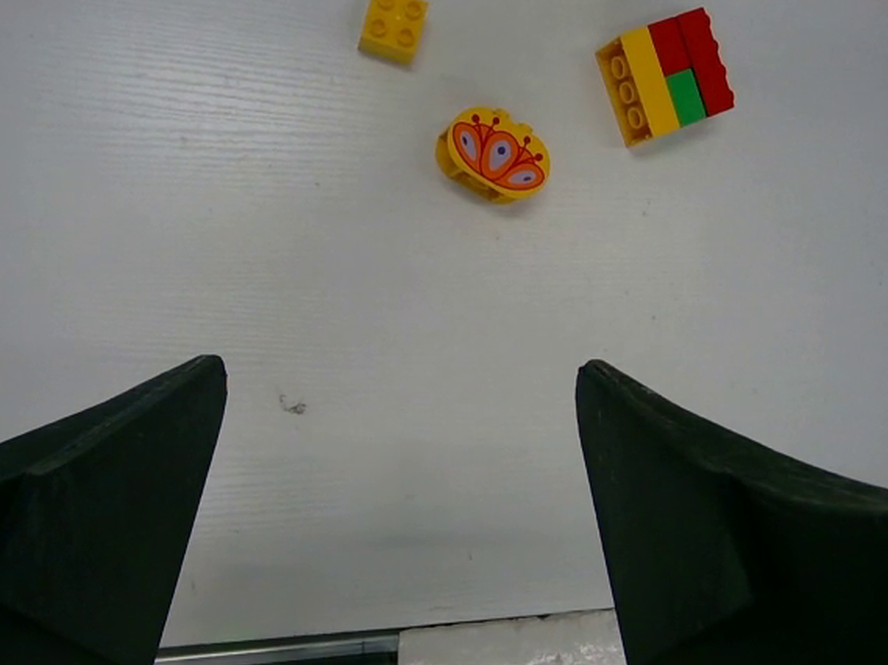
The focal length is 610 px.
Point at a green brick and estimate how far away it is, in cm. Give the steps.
Pixel: (682, 88)
Edge pixels: (678, 74), (694, 120)
Apparent size = √((694 - 678)² + (120 - 74)²) = 49 px
Real size ≈ 2.9 cm
Distance from the camera = focal length · real size / apparent size = 610 · 2.9 / 49 = 36.1 cm
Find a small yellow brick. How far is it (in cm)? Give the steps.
Pixel: (395, 17)
Edge pixels: (367, 16), (420, 33)
Apparent size = √((420 - 367)² + (33 - 16)²) = 56 px
Real size ≈ 3.1 cm
Distance from the camera = focal length · real size / apparent size = 610 · 3.1 / 56 = 33.8 cm
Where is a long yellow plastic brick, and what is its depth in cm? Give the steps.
Pixel: (637, 42)
Edge pixels: (634, 32), (667, 133)
Apparent size = √((667 - 634)² + (133 - 32)²) = 106 px
Real size ≈ 6.2 cm
Distance from the camera = focal length · real size / apparent size = 610 · 6.2 / 106 = 35.7 cm
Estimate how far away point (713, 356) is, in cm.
40.5
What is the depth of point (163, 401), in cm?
11.4
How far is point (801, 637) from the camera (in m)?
0.064
